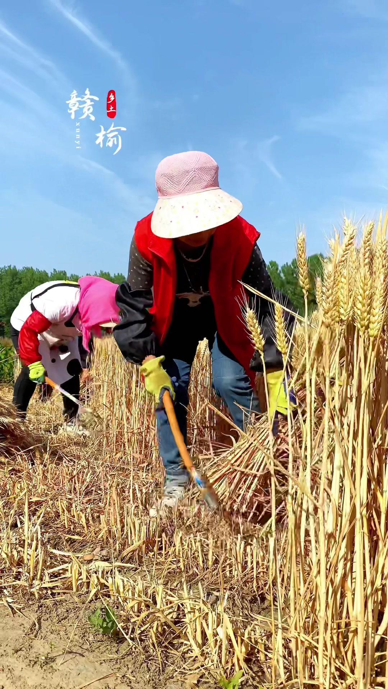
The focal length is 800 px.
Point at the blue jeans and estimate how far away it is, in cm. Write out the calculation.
Location: (223, 388)
Edges: (163, 462), (232, 355)
Apparent size = sqrt((232 - 163)^2 + (462 - 355)^2) = 127 px
Physical size: about 47.9 cm
Distance = focal length * physical size / apparent size = 800 * 47.9 / 127 = 301.7 cm
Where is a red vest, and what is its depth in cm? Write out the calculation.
Location: (219, 280)
Edges: (149, 214), (253, 379)
Apparent size = sqrt((253 - 149)^2 + (379 - 214)^2) = 195 px
Physical size: about 70.2 cm
Distance = focal length * physical size / apparent size = 800 * 70.2 / 195 = 288.0 cm
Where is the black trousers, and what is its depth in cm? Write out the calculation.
Location: (30, 386)
Edges: (11, 337), (77, 412)
Apparent size = sqrt((77 - 11)^2 + (412 - 337)^2) = 100 px
Physical size: about 58.3 cm
Distance = focal length * physical size / apparent size = 800 * 58.3 / 100 = 466.4 cm
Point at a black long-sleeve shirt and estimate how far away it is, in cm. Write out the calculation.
Location: (188, 306)
Edges: (120, 309), (291, 304)
Apparent size = sqrt((291 - 120)^2 + (309 - 304)^2) = 171 px
Physical size: about 63.0 cm
Distance = focal length * physical size / apparent size = 800 * 63.0 / 171 = 294.7 cm
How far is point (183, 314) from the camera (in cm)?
302.1
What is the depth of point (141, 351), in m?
2.873
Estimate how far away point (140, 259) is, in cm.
289.5
